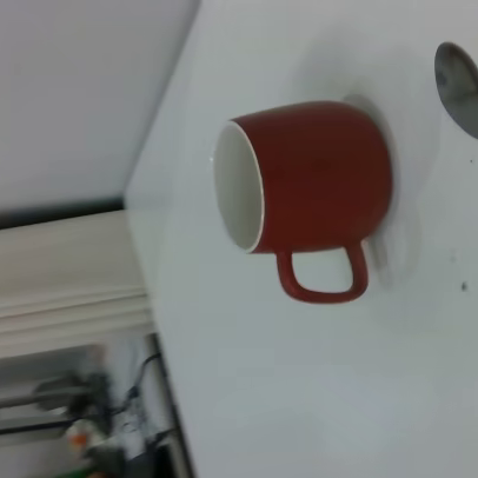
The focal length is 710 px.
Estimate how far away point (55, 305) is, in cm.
96.5
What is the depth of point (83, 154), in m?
0.883
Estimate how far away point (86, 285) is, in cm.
97.9
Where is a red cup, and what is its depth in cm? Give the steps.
Location: (303, 170)
Edge pixels: (292, 104), (321, 303)
Apparent size = √((321 − 292)² + (303 − 104)²) = 201 px
Actual size ≈ 11.8 cm
Depth = focal length × actual size ÷ apparent size = 710 × 11.8 ÷ 201 = 41.7 cm
